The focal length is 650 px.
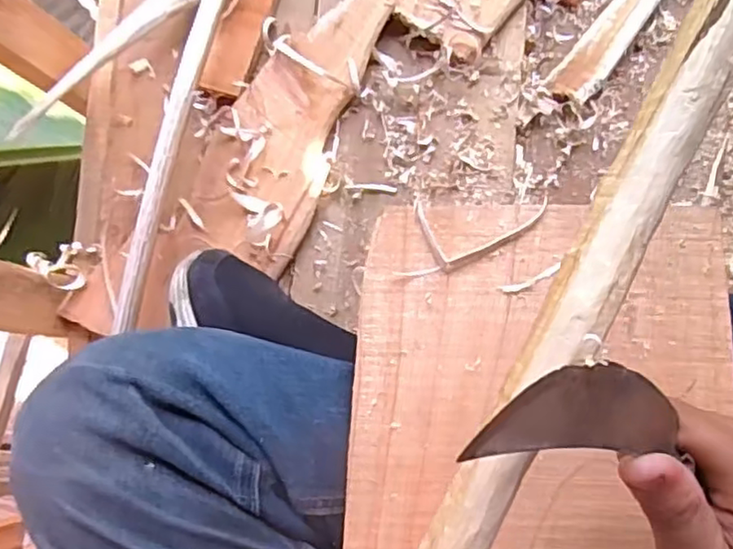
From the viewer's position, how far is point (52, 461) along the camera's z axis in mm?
330

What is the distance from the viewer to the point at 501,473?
0.160 meters

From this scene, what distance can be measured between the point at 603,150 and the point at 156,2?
380 mm

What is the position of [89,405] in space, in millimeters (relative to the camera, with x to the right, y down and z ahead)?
(-130, 64, 332)

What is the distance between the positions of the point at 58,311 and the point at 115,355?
10.21 inches

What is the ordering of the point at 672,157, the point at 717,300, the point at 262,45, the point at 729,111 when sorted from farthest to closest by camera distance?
the point at 262,45, the point at 729,111, the point at 717,300, the point at 672,157

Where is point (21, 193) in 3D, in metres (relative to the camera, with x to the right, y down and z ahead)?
(-0.475, -0.109, 1.019)

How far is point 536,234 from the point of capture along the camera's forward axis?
350 mm

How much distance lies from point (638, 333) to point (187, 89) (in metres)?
0.386

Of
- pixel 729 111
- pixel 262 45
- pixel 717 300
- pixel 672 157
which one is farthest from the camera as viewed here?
pixel 262 45

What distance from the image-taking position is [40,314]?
1.865 feet

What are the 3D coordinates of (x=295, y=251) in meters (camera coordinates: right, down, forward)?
(-0.055, -0.017, 0.554)

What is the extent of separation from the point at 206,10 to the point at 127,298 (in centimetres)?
22.9

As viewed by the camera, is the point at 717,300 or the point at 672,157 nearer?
the point at 672,157

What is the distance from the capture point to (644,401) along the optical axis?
175 millimetres

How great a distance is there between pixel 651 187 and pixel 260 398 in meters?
0.249

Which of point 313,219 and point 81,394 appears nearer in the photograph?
point 81,394

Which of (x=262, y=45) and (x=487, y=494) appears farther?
(x=262, y=45)

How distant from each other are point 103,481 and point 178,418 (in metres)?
0.043

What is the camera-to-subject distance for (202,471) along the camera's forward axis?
0.318 metres

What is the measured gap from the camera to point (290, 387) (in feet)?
1.172

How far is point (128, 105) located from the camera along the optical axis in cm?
61.0

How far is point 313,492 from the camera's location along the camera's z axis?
1.089 feet
